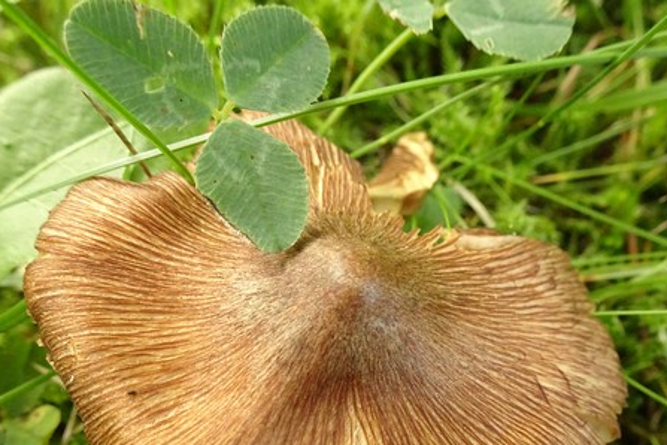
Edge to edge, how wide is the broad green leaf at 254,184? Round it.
0.01 metres
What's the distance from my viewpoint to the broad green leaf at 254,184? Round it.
0.13 metres
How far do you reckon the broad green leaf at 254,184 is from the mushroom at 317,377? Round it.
0.02 metres
